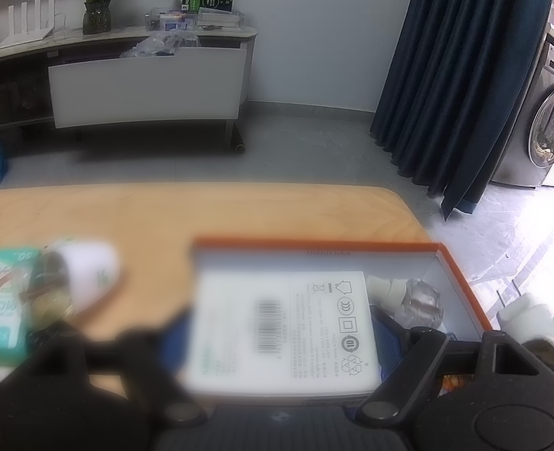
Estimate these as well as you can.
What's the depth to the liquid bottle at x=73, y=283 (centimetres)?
19.9

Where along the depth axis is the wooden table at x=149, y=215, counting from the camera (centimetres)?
33.2

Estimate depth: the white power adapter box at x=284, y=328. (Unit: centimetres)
12.5

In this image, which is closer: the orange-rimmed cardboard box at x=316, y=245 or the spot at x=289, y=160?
orange-rimmed cardboard box at x=316, y=245

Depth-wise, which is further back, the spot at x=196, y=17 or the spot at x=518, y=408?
spot at x=196, y=17

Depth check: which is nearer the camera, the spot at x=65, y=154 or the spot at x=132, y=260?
spot at x=132, y=260

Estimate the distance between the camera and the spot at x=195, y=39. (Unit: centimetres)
87.4

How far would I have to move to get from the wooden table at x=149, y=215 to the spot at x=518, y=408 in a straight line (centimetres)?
34.1

